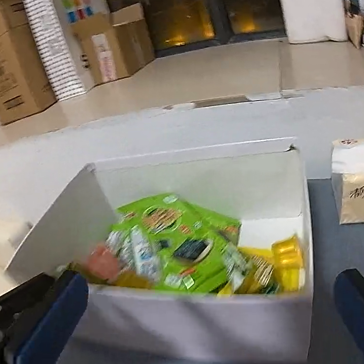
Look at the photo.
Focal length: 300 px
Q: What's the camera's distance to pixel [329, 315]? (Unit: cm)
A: 24.8 cm
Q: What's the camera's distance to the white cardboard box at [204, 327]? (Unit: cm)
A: 20.1 cm
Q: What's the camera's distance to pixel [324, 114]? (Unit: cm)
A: 41.1 cm
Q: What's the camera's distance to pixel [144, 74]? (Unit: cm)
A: 79.2 cm
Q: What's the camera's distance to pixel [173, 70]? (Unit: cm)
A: 73.6 cm
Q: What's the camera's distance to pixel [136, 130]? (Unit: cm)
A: 52.9 cm
